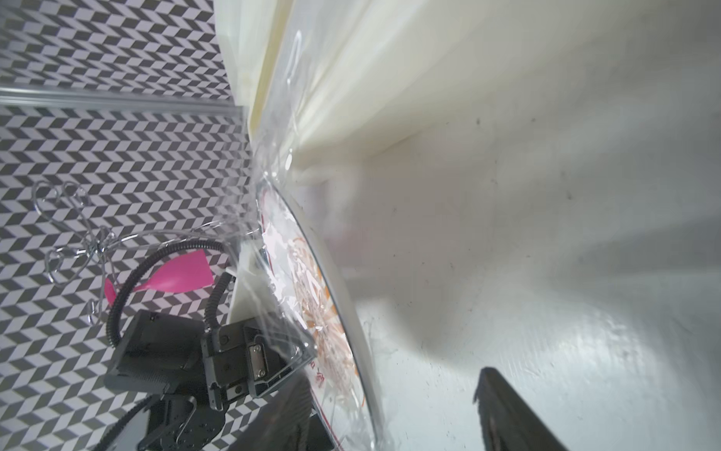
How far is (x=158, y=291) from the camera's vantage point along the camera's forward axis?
2.074 feet

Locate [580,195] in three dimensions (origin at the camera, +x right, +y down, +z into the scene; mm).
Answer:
(86, -11, 99)

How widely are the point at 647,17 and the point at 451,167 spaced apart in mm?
83

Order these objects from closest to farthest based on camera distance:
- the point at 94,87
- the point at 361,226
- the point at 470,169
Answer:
the point at 470,169, the point at 361,226, the point at 94,87

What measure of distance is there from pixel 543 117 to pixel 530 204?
3.4cm

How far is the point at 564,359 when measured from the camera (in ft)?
0.369

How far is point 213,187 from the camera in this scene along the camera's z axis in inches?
30.12

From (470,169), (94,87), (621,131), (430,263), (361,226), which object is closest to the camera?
(621,131)

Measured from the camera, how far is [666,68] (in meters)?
0.076

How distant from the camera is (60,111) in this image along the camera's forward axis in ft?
2.004

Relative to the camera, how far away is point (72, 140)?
61.9 cm

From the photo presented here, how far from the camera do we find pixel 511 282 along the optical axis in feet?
0.421

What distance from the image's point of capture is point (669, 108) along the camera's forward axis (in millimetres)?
77

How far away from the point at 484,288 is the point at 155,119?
0.886m

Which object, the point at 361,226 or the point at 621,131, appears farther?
the point at 361,226

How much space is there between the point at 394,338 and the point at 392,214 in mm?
103

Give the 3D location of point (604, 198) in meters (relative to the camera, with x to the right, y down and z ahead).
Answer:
(0.090, -0.009, 0.093)

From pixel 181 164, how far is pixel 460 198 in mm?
815

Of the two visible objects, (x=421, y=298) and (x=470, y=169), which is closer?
(x=470, y=169)

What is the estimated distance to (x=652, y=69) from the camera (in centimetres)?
7.8

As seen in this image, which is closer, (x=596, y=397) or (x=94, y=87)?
(x=596, y=397)

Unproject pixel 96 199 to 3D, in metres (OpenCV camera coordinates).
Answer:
(-0.623, -0.057, 0.633)

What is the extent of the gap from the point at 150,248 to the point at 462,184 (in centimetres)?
78.8
